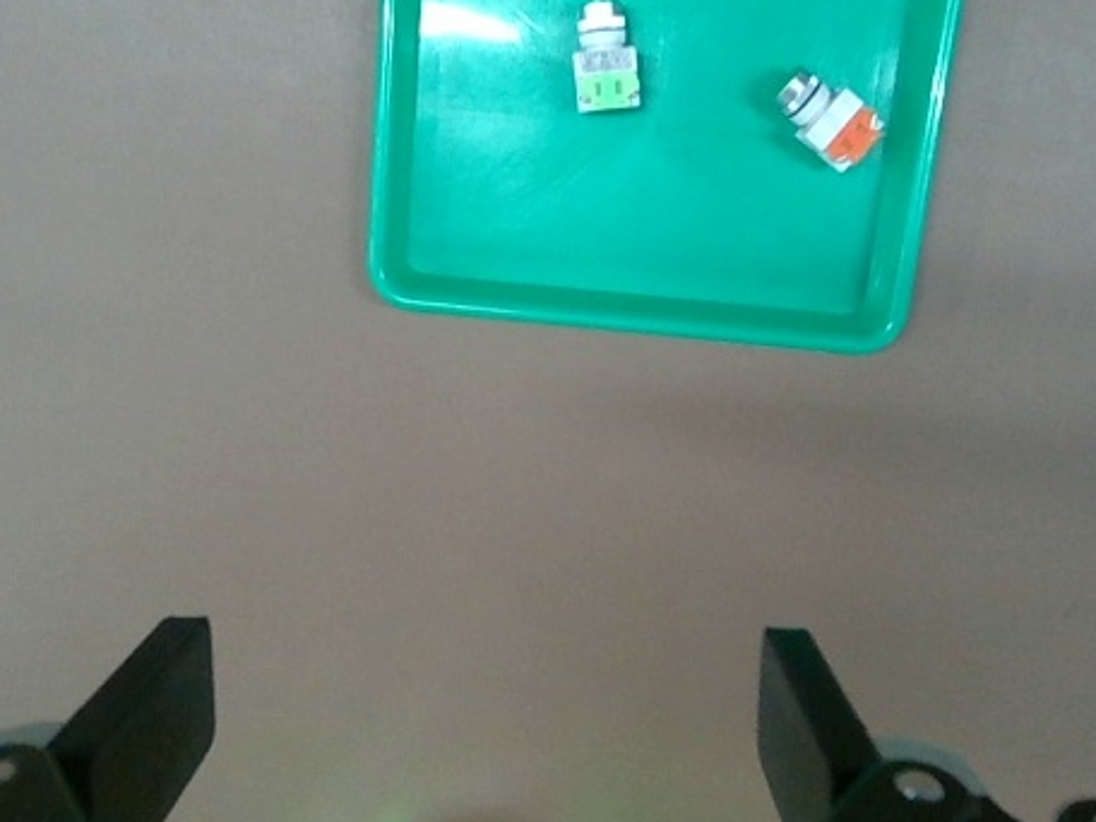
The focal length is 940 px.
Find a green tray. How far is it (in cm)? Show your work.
Pixel: (674, 217)
Endpoints: (379, 96), (935, 142)
Apparent span = √((935 - 379)² + (142 - 96)²) = 558 px
Real span ≈ 33.5 cm
Distance = focal length × real span / apparent span = 940 × 33.5 / 558 = 56.4 cm
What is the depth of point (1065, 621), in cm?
64.6
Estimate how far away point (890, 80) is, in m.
0.568
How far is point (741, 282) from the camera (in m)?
0.601
